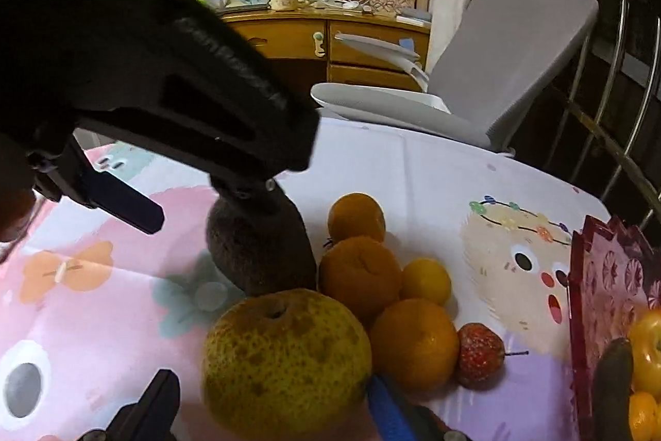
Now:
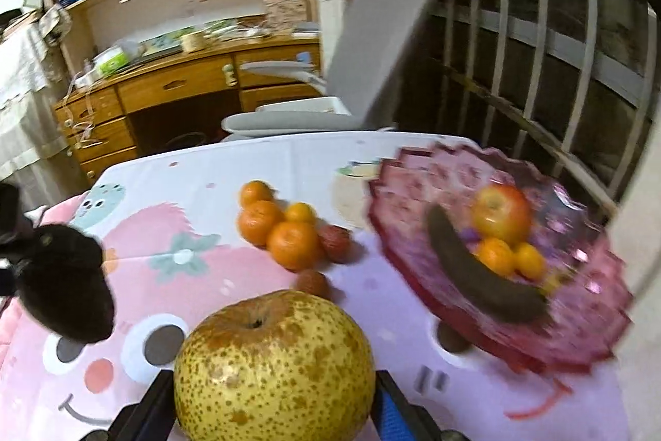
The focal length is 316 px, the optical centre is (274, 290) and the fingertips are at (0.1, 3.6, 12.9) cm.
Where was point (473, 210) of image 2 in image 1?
[632, 335]
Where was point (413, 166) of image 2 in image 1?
[596, 253]
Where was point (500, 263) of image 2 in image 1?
[643, 430]
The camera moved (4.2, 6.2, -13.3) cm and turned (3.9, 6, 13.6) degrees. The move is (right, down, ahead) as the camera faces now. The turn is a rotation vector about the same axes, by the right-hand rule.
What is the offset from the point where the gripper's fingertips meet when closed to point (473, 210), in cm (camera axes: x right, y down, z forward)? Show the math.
Same point in image 1: (632, 335)
Lens distortion: too large to triangulate
Depth by eye ≈ 26.0 cm
Right of the camera ≈ 19.7 cm
Down from the camera ≈ -8.0 cm
Offset = (right, down, depth) − fingertips = (19.7, -8.0, 26.0) − (0.1, 3.6, 12.9) = (19.6, -11.6, 13.1) cm
Between the fingers? no
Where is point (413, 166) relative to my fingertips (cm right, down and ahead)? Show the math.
Same point in image 1: (596, 253)
Lens distortion: too large to triangulate
Depth by eye ≈ 27.7 cm
Right of the camera ≈ 13.9 cm
Down from the camera ≈ -12.4 cm
Offset = (right, down, depth) − fingertips = (13.9, -12.4, 27.7) − (0.1, 3.6, 12.9) = (13.8, -16.0, 14.8) cm
Between the fingers? no
